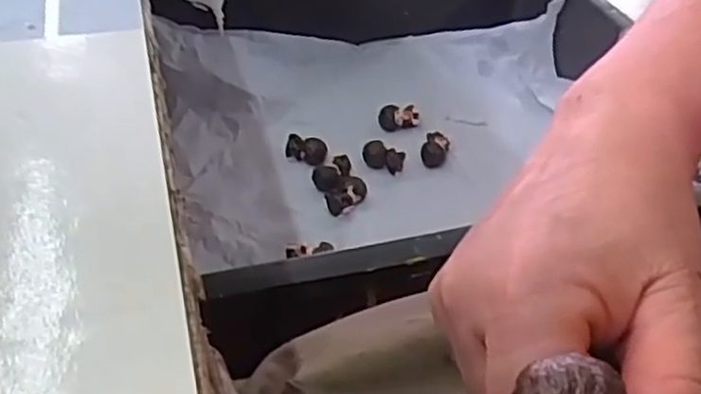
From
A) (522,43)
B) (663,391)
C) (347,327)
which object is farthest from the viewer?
(522,43)

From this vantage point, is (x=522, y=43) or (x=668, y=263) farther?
(x=522, y=43)

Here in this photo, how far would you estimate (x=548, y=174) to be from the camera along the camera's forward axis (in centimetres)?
21.6

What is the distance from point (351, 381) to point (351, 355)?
0.034 feet

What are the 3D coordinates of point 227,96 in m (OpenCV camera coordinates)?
(-0.119, -0.098, 0.712)

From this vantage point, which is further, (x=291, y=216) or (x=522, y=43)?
(x=522, y=43)

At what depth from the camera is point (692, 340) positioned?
18.1 cm

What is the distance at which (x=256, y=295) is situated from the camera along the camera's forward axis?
415 millimetres

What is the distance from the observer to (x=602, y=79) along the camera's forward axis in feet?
0.795

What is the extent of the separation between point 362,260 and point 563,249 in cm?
25.1

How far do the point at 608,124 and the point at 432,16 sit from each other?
0.602 meters

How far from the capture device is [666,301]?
187 mm

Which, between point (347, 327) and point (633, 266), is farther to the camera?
point (347, 327)

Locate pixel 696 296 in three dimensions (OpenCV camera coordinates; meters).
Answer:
(0.089, 0.026, 0.188)

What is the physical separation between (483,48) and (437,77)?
0.201ft

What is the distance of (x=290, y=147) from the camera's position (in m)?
0.691

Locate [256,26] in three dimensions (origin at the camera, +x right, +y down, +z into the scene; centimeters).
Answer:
(-9.6, -17.4, 75.0)

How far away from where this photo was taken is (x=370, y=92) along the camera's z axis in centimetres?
74.4

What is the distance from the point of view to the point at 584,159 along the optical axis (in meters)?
0.213

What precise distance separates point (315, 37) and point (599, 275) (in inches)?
24.68

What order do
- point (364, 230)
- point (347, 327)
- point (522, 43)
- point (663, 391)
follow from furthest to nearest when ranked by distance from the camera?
point (522, 43) > point (364, 230) > point (347, 327) > point (663, 391)

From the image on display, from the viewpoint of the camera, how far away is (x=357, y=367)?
297mm

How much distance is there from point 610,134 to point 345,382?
0.143 m
